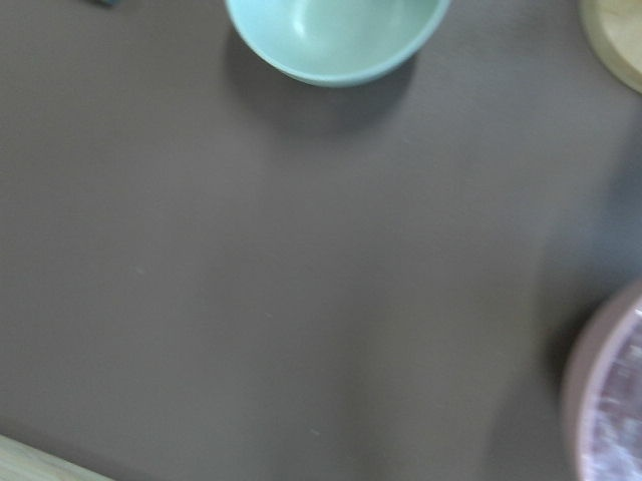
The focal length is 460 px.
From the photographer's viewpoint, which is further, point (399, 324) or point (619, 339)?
point (399, 324)

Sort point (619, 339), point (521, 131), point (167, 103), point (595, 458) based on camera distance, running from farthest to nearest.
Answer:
1. point (167, 103)
2. point (521, 131)
3. point (595, 458)
4. point (619, 339)

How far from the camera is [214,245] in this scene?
1.095 ft

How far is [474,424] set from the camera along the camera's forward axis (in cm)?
31.6

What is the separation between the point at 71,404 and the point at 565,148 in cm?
39.5

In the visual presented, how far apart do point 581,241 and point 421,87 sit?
0.149m

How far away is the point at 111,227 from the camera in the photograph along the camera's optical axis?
341 millimetres

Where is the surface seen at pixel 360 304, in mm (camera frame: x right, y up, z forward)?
(27, -46, 324)

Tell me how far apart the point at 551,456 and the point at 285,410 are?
183mm

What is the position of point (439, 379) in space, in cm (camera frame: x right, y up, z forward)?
(8.1, -9.6, 31.8)

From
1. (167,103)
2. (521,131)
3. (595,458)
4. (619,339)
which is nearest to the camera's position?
(619,339)

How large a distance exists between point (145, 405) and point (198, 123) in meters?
0.208

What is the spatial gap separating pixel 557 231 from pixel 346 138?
156mm

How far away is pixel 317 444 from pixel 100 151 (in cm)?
26.4

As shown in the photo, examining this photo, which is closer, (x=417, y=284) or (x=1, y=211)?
(x=417, y=284)

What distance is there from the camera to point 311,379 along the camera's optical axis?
32.6 centimetres

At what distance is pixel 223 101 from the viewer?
0.334 m

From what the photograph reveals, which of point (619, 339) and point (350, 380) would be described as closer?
point (619, 339)

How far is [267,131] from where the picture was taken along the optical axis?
331 mm

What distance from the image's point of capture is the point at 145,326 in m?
0.338

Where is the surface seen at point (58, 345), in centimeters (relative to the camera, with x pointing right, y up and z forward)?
(-19.5, -7.9, 34.3)

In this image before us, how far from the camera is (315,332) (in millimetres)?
327

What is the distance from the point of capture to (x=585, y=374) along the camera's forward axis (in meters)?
0.236
